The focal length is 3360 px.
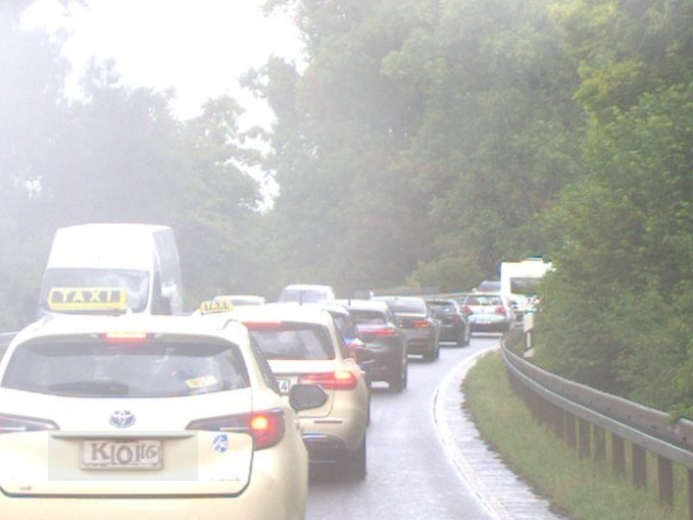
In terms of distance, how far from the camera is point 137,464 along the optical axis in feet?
51.7

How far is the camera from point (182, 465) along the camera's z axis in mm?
15759

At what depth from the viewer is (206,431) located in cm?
1567

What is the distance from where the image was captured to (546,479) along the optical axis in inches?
1106
